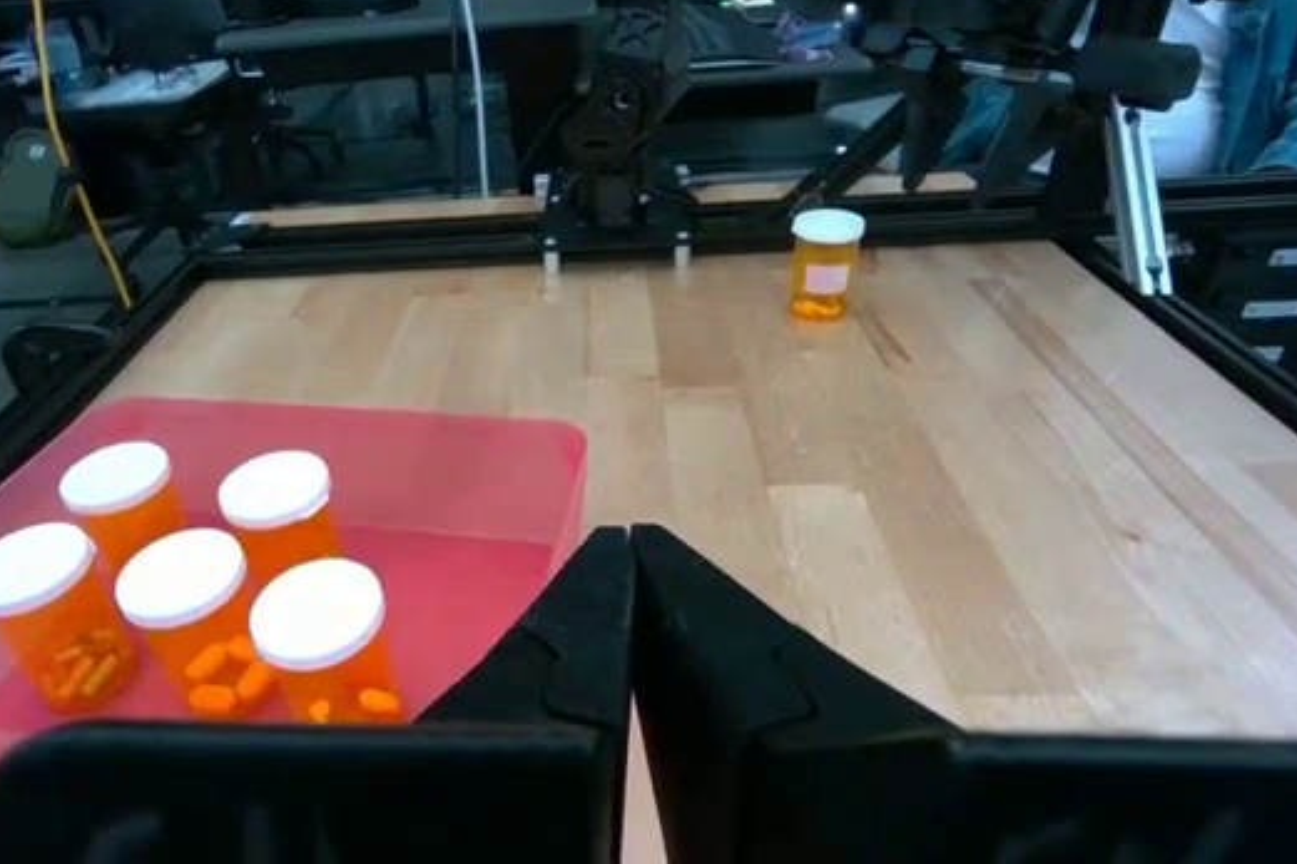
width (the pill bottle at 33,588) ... 4.2 cm
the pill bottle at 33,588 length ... 7.8 cm
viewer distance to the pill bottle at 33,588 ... 30.2 cm
